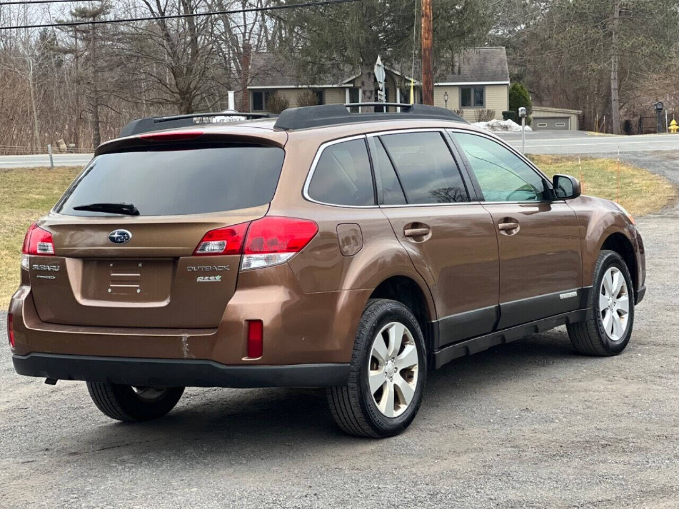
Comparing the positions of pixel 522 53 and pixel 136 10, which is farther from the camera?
pixel 522 53

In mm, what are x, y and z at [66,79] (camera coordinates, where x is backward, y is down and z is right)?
(-52719, -9632, -14995)

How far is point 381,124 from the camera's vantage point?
5688 mm

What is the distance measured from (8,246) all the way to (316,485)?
1354cm

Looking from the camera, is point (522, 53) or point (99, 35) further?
point (522, 53)

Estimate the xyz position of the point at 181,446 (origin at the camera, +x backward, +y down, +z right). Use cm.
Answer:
(-528, 105, -87)

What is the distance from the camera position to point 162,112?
41.0 metres

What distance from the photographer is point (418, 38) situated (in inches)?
1625

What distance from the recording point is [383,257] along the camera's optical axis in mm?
5086

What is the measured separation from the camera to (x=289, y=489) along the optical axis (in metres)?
4.39

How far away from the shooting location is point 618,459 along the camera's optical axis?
4688 mm

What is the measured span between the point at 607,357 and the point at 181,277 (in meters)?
3.89

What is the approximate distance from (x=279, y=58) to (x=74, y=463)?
129 feet

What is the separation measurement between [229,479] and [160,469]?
0.42m

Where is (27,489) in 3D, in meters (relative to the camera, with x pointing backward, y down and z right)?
(-4.55, 1.12, -1.48)

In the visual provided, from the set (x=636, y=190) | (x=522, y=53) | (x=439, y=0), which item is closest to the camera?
(x=636, y=190)

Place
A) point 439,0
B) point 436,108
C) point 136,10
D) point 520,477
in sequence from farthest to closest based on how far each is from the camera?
point 439,0
point 136,10
point 436,108
point 520,477

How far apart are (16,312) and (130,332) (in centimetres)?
81

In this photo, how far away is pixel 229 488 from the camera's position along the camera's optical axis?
4.44m

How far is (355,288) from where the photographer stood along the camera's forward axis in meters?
4.91

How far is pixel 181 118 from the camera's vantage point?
5762mm

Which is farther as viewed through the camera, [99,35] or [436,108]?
[99,35]

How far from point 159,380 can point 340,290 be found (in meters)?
1.00
